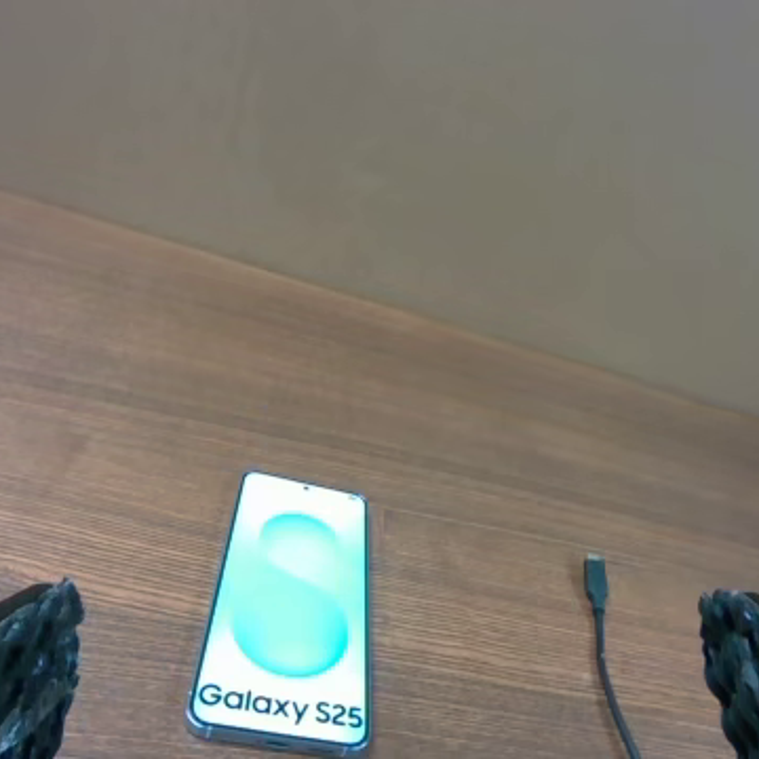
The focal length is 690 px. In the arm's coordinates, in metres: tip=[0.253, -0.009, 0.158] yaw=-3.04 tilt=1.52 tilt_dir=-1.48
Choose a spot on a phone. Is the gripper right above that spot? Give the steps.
Phone: pixel (279, 696)
Going straight down, the gripper lands: below the picture
Error right in the picture ≈ 0.008 m
Error up in the picture ≈ 0.103 m
Picture right, in the arm's axes = (cos(yaw), sin(yaw)) = (cos(-3.04), sin(-3.04)) = (-0.995, -0.101)
Picture up, in the arm's axes = (-sin(yaw), cos(yaw)) = (0.101, -0.995)
Move = error right * picture right + error up * picture up = 0.008 * (-0.995, -0.101) + 0.103 * (0.101, -0.995) = (0.002, -0.103) m
Goal = tip + move = (0.253, -0.009) + (0.002, -0.103) = (0.255, -0.112) m
Length of the move = sqrt(0.002^2 + (-0.103)^2) = 0.103 m
Lined up (within 0.02 m)? 0.103 >= 0.02, so no
